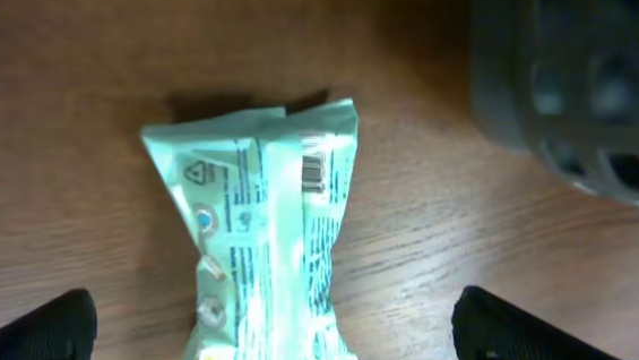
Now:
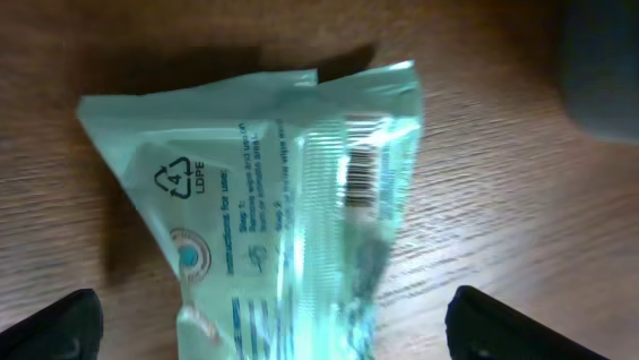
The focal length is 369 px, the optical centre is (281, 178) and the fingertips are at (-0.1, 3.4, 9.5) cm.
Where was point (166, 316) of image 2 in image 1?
[188, 275]
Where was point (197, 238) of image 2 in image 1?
[209, 209]
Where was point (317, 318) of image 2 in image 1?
[285, 262]
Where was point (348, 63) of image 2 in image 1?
[310, 102]
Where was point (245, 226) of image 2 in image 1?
[238, 201]
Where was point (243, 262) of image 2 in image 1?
[237, 223]
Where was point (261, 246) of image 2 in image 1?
[248, 212]
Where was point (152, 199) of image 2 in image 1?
[181, 186]
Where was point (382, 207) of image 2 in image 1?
[331, 194]
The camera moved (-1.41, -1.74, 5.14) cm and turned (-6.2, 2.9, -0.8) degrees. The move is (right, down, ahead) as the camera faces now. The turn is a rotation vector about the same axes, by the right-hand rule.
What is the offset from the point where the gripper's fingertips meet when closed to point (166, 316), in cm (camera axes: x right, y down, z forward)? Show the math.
In image 1: (188, 275)
Lens distortion: small
With the camera's turn undone = (188, 275) rotated by (6.2, -2.9, 0.8) degrees = (169, 233)
Parallax in y = 233 - 316 = -83 px
Pixels from centre = 233 - 178 = 55 px
Depth = (focal length × move down - pixels from centre × move ahead) / parallax = (369 × (-1.74) - 55 × 5.14) / (-83) = (-642.06 - 282.7) / (-83) = -924.76 / (-83) = 11.1 cm
Right of the camera = (x - centre x) × depth / focal length = (166 - 281) × 11.1 / 369 = -3.5 cm
Down from the camera = (y - centre y) × depth / focal length = (316 - 178) × 11.1 / 369 = 4.2 cm
Offset = (right, down, depth) - fingertips = (-3.5, 4.2, 11.1) - (-0.1, 3.4, 9.5) = (-3.4, 0.8, 1.6) cm
If I closed now, would that point be between the fingertips? maybe
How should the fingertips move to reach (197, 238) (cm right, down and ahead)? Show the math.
In image 1: (209, 209)
Lens distortion: small
With the camera's turn undone = (209, 209) rotated by (6.2, -2.9, 0.8) degrees = (189, 168)
Parallax in y = 168 - 238 = -70 px
Pixels from centre = 168 - 178 = -10 px
Depth = (focal length × move down - pixels from centre × move ahead) / parallax = (369 × (-1.74) - (-10) × 5.14) / (-70) = (-642.06 - (-51.4)) / (-70) = -590.66 / (-70) = 8.4 cm
Right of the camera = (x - centre x) × depth / focal length = (197 - 281) × 8.4 / 369 = -1.9 cm
Down from the camera = (y - centre y) × depth / focal length = (238 - 178) × 8.4 / 369 = 1.4 cm
Offset = (right, down, depth) - fingertips = (-1.9, 1.4, 8.4) - (-0.1, 3.4, 9.5) = (-1.8, -2.0, -1.1) cm
If I closed now, would that point be between the fingertips? no
